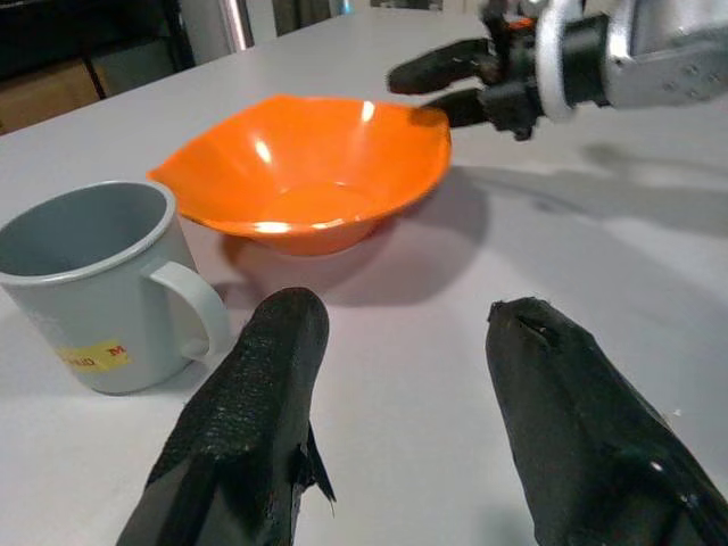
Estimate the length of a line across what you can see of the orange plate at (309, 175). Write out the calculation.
True size ≈ 17.2 cm
Edge pixels: (156, 168), (437, 182)
Size in pixels = √((437 - 156)² + (182 - 168)²) = 281 px
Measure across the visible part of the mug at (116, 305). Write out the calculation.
True size ≈ 10.3 cm
Edge pixels: (65, 193), (153, 383)
Size in pixels = √((153 - 65)² + (383 - 193)²) = 209 px
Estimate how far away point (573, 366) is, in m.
0.069
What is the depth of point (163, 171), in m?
0.286
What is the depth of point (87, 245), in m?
0.233
